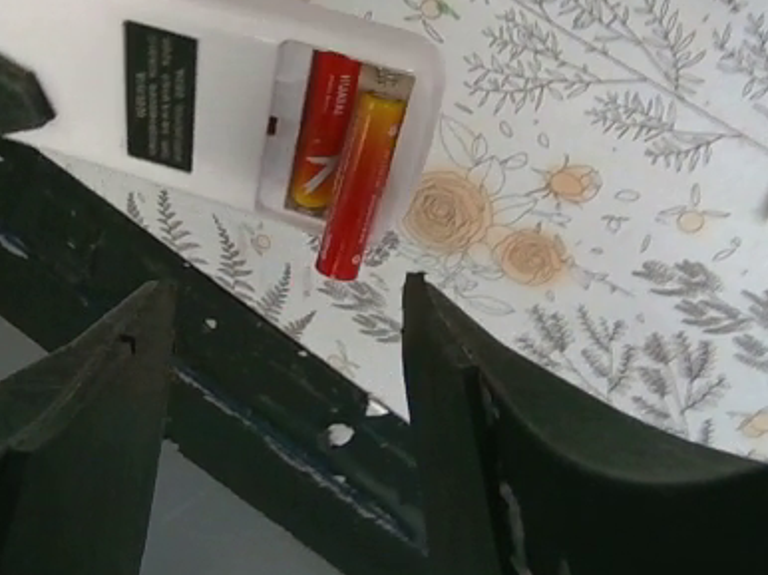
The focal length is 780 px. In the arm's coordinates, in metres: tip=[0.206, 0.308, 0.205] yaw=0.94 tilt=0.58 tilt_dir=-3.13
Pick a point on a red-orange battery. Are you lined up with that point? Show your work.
Red-orange battery: pixel (377, 126)
Where the gripper would land: (340, 228)
Gap right in the image ~ 0.008 m
Gap up in the image ~ 0.025 m
Image right, in the arm's axes = (cos(yaw), sin(yaw)) = (cos(0.94), sin(0.94)) = (0.590, 0.808)
Image up, in the arm's axes = (-sin(yaw), cos(yaw)) = (-0.808, 0.590)
Move = gap right * image right + gap up * image up = 0.008 * (0.590, 0.808) + 0.025 * (-0.808, 0.590) = (-0.015, 0.021) m
Goal = tip + move = (0.206, 0.308) + (-0.015, 0.021) = (0.191, 0.329) m
Distance to move = sqrt((-0.015)**2 + 0.021**2) = 0.026 m
Lined up (within 0.02 m)? 0.026 >= 0.02, so no
